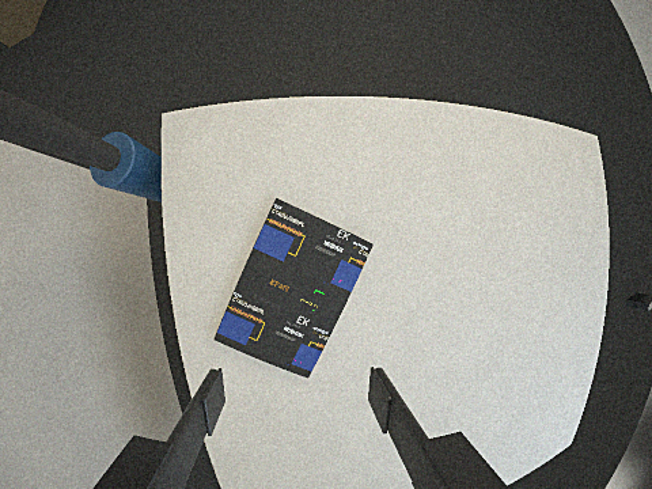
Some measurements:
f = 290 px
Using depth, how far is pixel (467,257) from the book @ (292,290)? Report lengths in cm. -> 29.8 cm
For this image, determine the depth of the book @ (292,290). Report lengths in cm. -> 40.8 cm
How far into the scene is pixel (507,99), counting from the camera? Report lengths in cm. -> 117.4 cm
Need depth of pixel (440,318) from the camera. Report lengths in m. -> 0.458 m
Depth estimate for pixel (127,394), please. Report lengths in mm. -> 627 mm
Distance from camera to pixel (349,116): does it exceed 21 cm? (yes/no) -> yes
